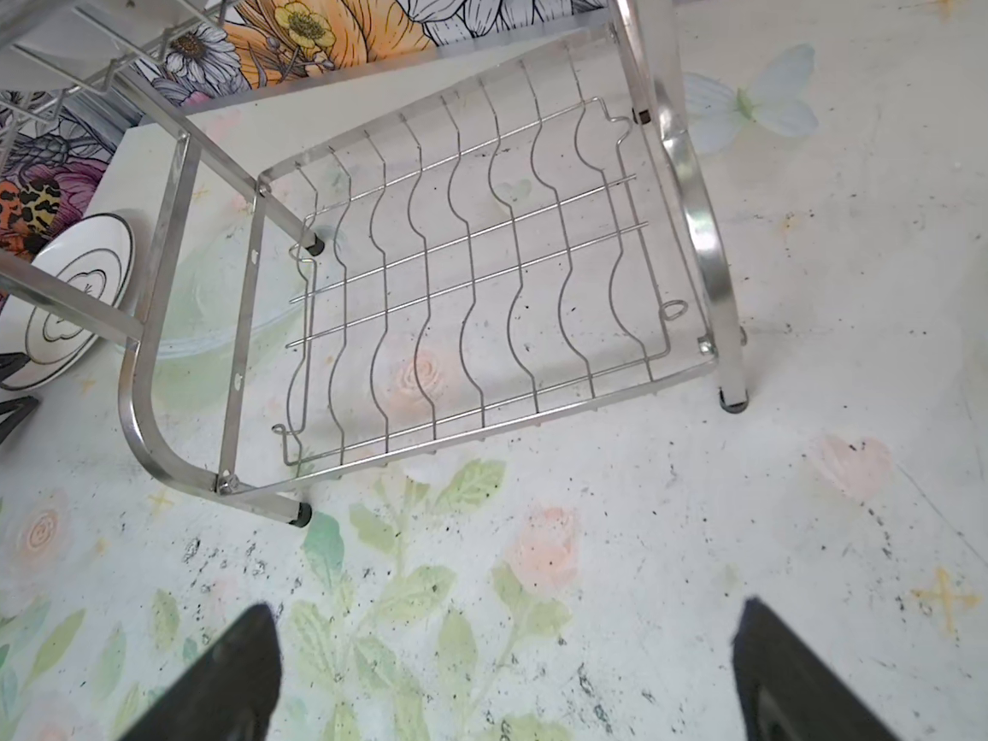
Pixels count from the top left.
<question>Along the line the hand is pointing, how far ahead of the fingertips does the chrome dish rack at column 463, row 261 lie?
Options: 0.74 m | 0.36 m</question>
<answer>0.36 m</answer>
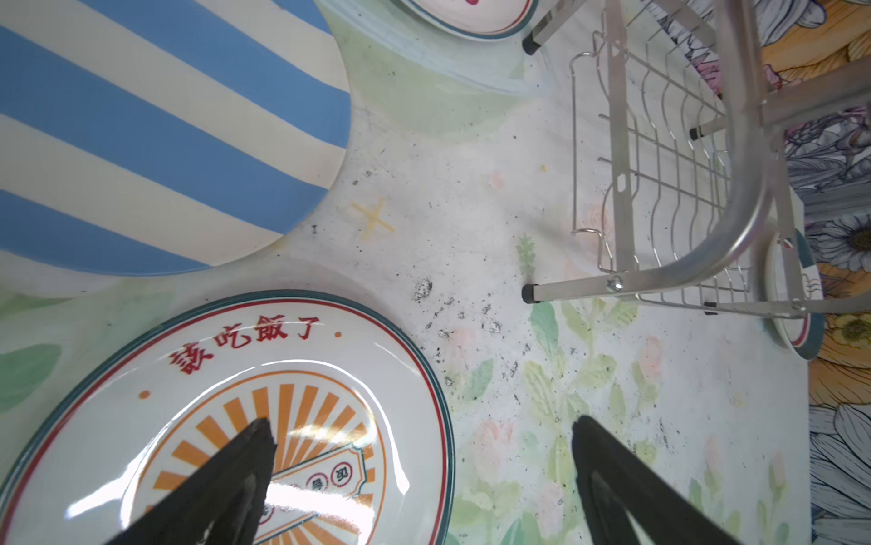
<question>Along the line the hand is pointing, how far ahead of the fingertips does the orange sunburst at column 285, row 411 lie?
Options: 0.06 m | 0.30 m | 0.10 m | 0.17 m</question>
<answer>0.06 m</answer>
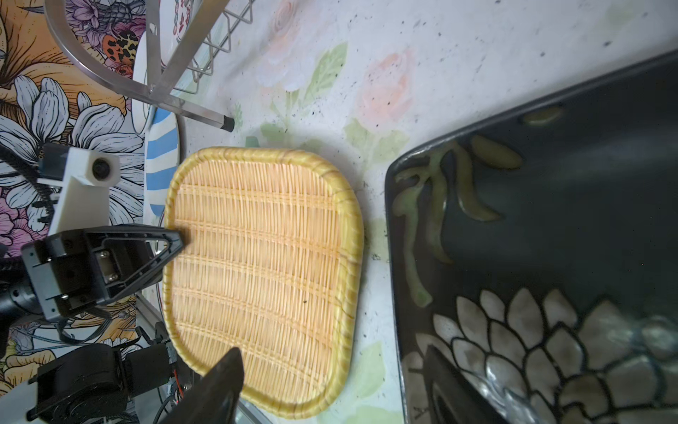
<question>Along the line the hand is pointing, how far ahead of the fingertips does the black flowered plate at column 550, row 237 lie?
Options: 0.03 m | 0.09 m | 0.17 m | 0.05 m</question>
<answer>0.03 m</answer>
